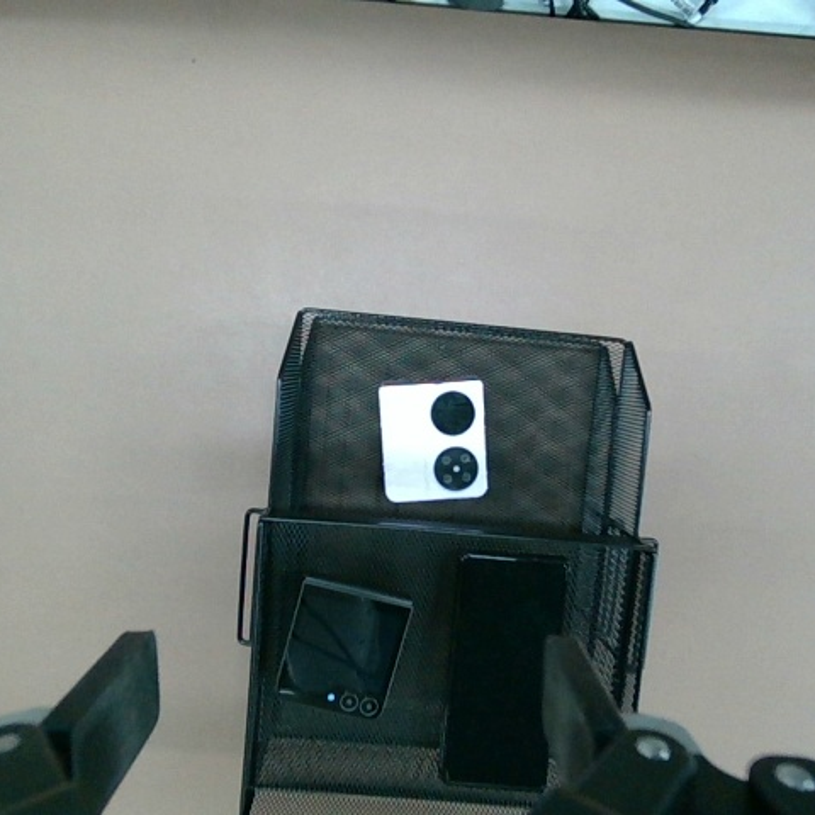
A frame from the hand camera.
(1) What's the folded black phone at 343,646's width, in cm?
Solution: Around 6.9 cm, I'd say.
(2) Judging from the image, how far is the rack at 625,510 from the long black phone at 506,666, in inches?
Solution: Roughly 5.4 in.
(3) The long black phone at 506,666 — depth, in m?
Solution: 0.454 m or so.
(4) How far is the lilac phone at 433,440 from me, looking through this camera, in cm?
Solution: Depth: 47.0 cm.
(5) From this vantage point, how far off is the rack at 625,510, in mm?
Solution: Looks like 455 mm.
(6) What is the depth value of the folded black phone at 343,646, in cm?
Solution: About 42.0 cm from the camera.
